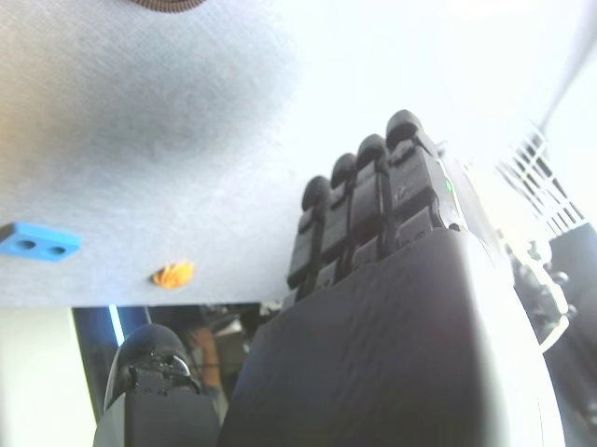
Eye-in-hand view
**Question:** Has the spot at pixel <279, 220> got more than 30 inches of space between it and the camera? True or false?
**Answer:** false

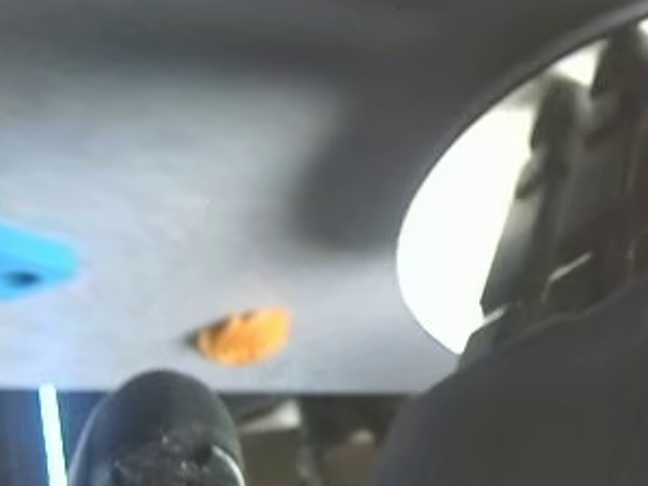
**Question:** Has the spot at pixel <439, 83> got more than 10 inches of space between it and the camera? True or false?
**Answer:** false

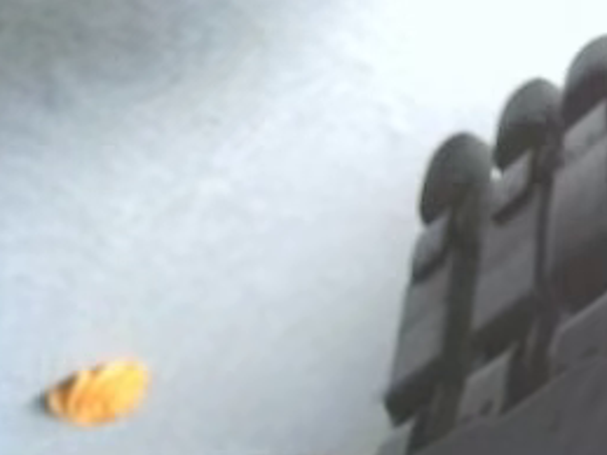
**Question:** Has the spot at pixel <172, 322> got more than 6 inches of space between it and the camera? True or false?
**Answer:** true

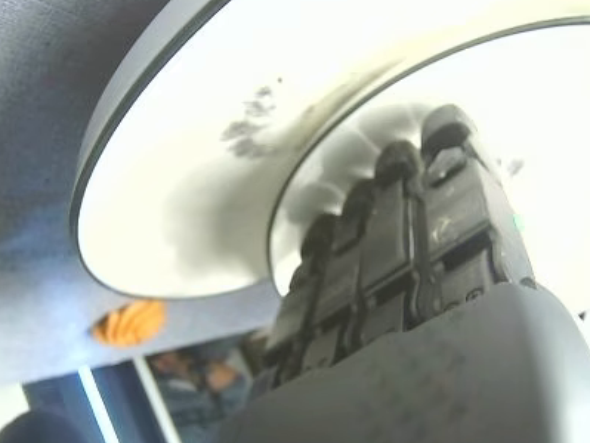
**Question:** Has the spot at pixel <43, 36> got more than 2 inches of space between it and the camera? True or false?
**Answer:** true

